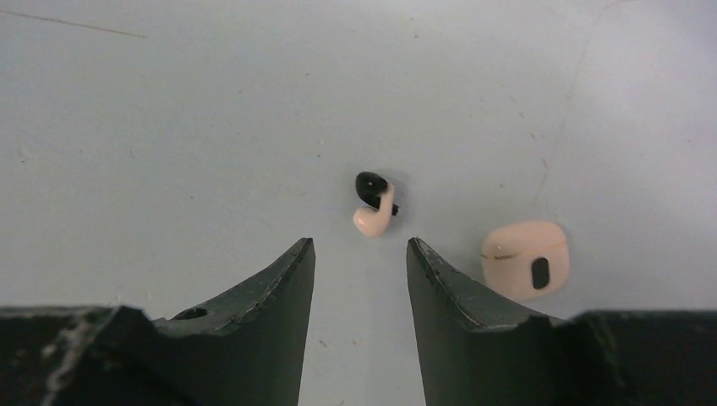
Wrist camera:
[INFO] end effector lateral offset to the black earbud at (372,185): 0.6 centimetres to the right
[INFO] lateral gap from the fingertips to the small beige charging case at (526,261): 9.4 centimetres to the right
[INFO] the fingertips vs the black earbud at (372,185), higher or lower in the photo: lower
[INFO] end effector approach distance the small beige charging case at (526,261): 2.4 centimetres
